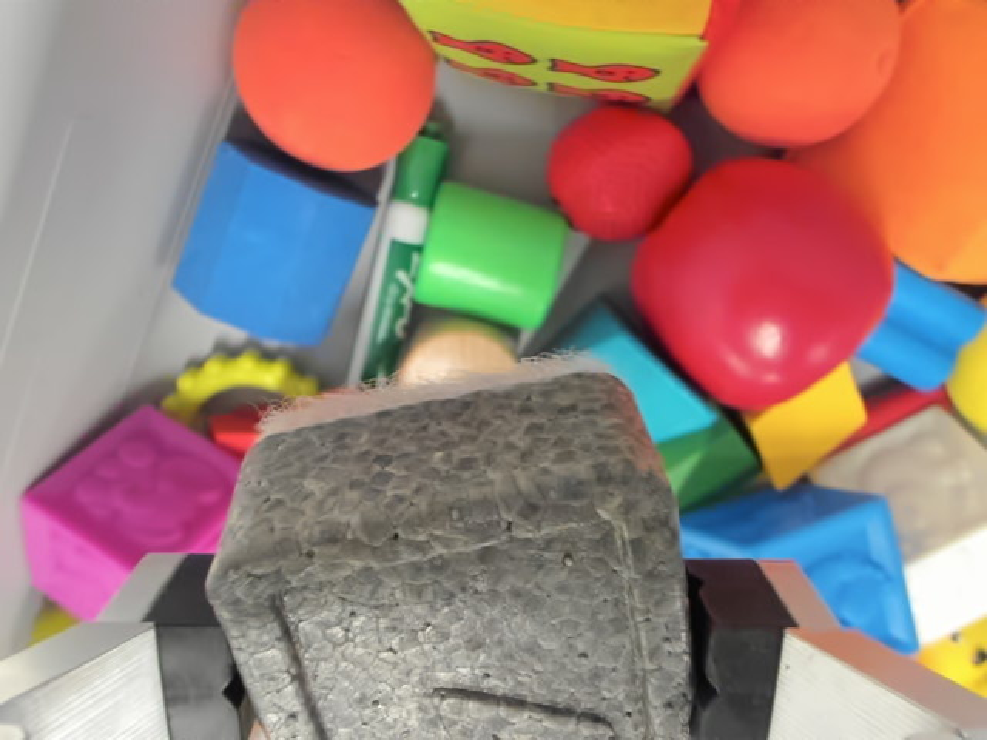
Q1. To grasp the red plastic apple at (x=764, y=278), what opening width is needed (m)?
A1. 0.068 m

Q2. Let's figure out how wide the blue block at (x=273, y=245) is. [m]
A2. 0.048 m

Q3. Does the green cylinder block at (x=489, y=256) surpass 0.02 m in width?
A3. yes

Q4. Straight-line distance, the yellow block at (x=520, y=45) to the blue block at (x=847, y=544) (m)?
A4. 0.178 m

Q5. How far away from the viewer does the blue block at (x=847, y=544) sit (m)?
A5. 0.253 m

